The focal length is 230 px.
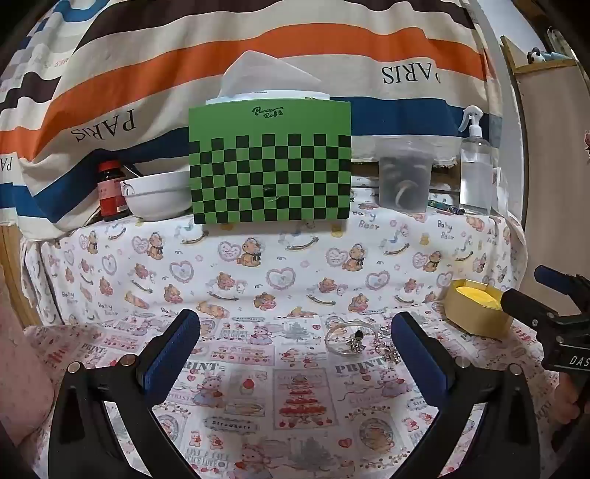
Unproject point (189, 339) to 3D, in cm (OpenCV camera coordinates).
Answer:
(-4.9, 4.6, 8.9)

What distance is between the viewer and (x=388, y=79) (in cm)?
29.5

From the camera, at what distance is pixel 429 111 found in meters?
0.278

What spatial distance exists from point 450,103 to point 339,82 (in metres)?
0.226

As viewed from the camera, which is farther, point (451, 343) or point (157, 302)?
point (157, 302)

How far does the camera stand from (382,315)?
28.9 cm

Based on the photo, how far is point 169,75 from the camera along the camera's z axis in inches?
9.21

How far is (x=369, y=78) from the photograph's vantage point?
28.4cm

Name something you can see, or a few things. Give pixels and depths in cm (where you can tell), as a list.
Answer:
- red-capped bottle [110, 187]: 27.0 cm
- silver bangle [352, 340]
- green checkered tissue box [269, 166]: 22.0 cm
- white bowl [157, 195]: 23.3 cm

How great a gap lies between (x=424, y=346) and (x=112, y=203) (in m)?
0.417

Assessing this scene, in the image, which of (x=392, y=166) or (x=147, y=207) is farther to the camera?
(x=392, y=166)

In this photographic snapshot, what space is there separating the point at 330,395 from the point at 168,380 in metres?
0.159

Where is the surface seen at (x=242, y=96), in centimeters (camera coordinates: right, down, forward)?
(-6.2, -17.1, 22.6)

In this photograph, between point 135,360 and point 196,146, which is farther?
point 196,146

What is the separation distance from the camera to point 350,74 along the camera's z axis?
278 millimetres

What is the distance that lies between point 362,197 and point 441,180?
0.621 ft

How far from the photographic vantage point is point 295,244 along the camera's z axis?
270 mm

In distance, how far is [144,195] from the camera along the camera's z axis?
22.7 cm
